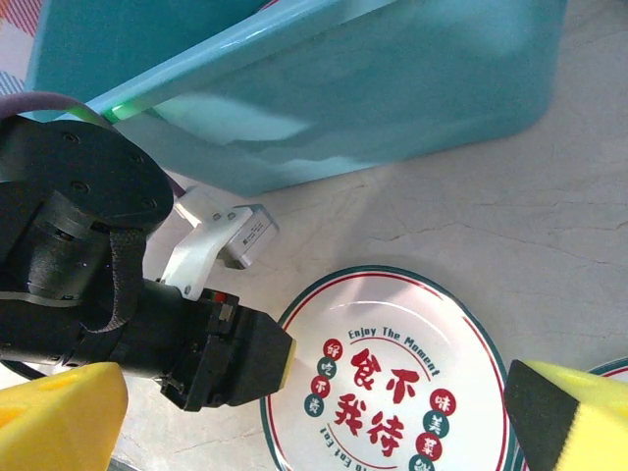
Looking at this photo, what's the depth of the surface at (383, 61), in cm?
~18.2 centimeters
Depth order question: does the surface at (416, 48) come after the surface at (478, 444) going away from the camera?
no
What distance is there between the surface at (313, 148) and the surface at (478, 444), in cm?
~22.0 centimeters
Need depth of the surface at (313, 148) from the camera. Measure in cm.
~27.6 centimeters
